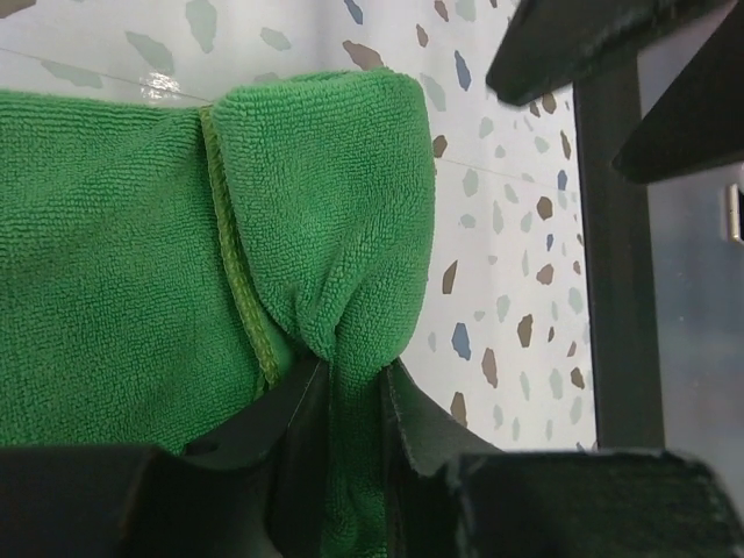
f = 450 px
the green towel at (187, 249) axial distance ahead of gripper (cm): 0.8
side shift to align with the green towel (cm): 4.4 to the left
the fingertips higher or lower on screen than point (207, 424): higher
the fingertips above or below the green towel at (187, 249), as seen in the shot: below
